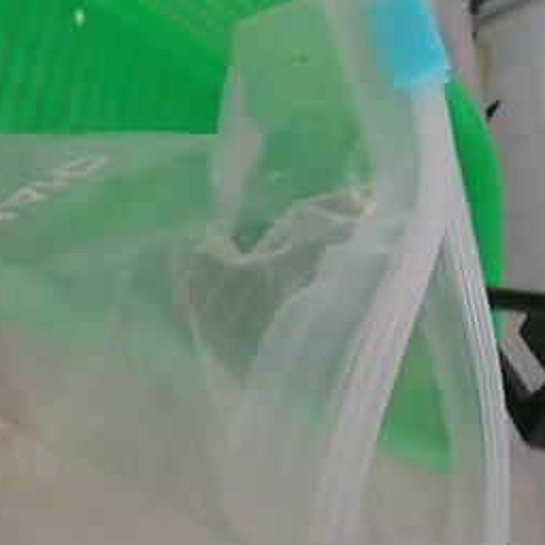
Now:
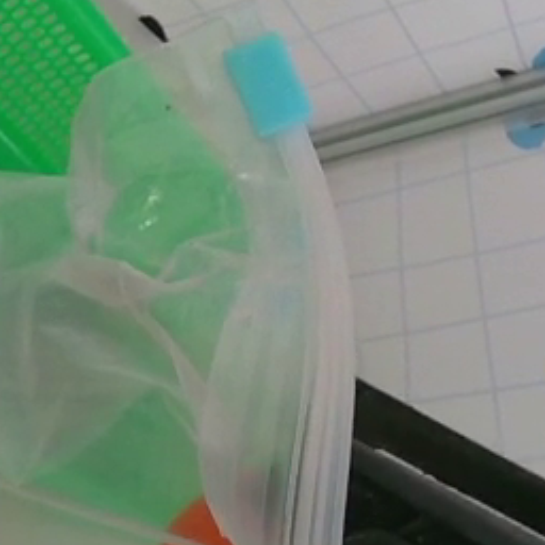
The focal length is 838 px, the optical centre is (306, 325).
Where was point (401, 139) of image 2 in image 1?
out of view
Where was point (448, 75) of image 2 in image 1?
out of view
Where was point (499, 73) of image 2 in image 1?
out of view
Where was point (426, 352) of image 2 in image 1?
out of view
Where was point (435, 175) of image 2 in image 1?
out of view
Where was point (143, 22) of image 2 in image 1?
out of view
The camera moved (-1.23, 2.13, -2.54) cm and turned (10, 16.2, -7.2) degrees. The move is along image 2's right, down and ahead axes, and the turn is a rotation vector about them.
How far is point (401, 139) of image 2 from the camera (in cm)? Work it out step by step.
Same point in image 1: out of view, so can't triangulate
Estimated depth ≈ 90.0 cm
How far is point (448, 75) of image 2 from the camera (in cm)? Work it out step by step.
Same point in image 1: out of view, so can't triangulate
Estimated depth ≈ 84.6 cm
